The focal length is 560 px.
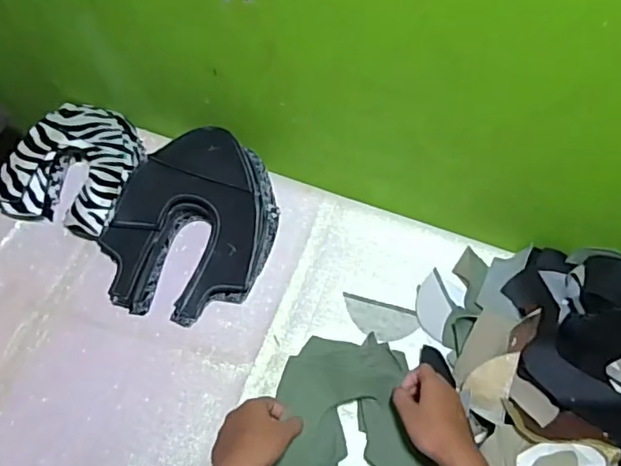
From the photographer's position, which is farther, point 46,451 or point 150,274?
point 150,274

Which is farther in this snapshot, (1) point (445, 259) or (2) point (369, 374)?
(1) point (445, 259)

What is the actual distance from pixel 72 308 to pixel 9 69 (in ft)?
1.265

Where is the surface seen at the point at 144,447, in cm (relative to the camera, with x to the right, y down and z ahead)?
(-18.6, 24.1, 64.2)

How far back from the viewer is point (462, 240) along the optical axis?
76.8 centimetres

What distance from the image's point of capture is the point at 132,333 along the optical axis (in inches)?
27.72

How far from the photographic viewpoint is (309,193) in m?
0.812

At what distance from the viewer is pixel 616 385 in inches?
25.60

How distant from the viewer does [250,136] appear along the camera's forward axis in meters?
0.764

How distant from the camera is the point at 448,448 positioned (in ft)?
1.659

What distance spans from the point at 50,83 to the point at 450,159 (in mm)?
590

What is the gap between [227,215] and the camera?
2.331 feet

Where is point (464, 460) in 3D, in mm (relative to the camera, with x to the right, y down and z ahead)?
(137, 202, 490)

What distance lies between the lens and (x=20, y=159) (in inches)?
29.43

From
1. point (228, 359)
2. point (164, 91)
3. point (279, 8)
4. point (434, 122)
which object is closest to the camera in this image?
point (279, 8)

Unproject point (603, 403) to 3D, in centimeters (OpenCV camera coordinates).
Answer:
(33.6, 19.6, 62.4)

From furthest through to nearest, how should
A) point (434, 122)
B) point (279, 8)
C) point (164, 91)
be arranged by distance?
point (164, 91) → point (434, 122) → point (279, 8)

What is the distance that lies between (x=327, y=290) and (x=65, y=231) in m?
0.360

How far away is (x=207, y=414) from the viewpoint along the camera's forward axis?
663 mm

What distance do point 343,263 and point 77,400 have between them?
1.183ft

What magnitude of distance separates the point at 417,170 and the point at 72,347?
1.560ft

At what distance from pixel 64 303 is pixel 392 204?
44.5 centimetres

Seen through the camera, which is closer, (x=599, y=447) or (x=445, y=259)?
(x=599, y=447)
